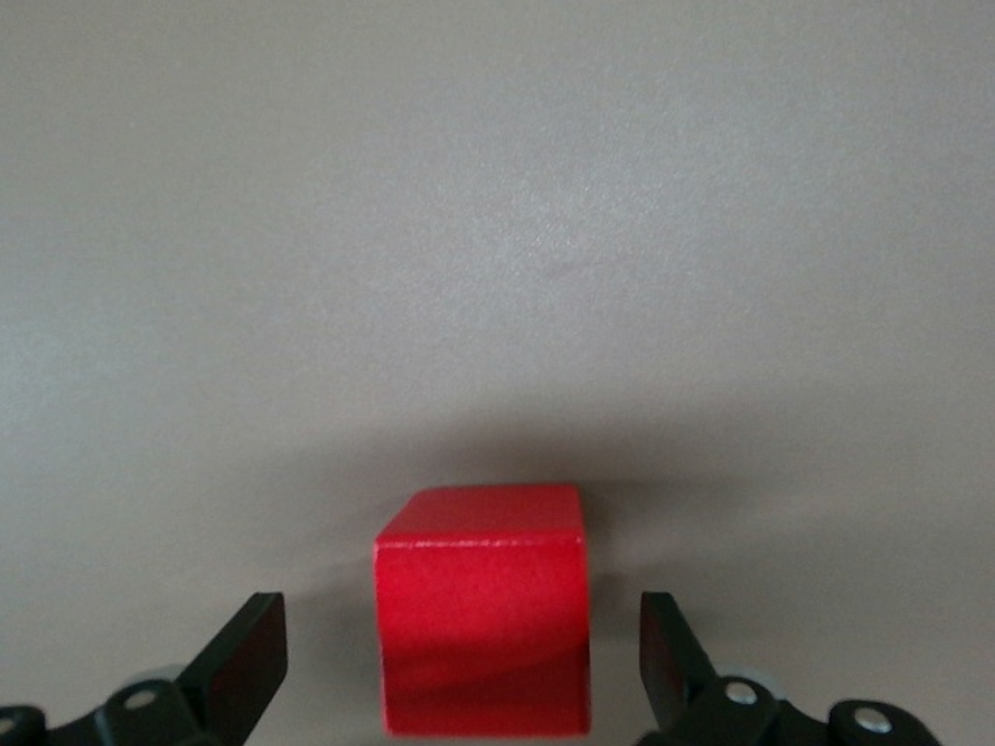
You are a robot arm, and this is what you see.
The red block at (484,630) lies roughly 4.3 cm from the fingertips.
